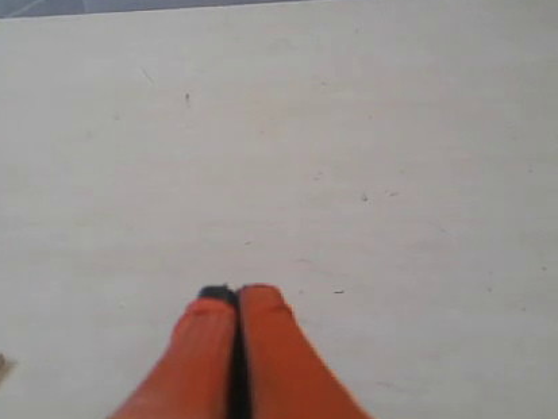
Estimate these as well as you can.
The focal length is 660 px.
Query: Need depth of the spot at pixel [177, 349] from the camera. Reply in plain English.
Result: About 3.6 inches from the camera.
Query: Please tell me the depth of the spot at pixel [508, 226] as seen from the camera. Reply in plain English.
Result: I'd say 15.5 inches.
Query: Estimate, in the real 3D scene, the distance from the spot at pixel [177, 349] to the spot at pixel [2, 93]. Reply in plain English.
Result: Just about 20.3 inches.
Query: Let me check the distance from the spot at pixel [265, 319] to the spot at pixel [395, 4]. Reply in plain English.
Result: The distance is about 23.3 inches.
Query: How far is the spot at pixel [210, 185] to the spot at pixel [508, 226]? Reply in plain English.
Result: Estimated: 7.2 inches.
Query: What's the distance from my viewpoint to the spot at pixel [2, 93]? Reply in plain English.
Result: The spot at pixel [2, 93] sits about 21.5 inches away.
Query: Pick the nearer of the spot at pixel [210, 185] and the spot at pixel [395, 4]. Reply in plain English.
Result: The spot at pixel [210, 185], it seems.
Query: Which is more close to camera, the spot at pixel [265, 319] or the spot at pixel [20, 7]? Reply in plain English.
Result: It's the spot at pixel [265, 319].
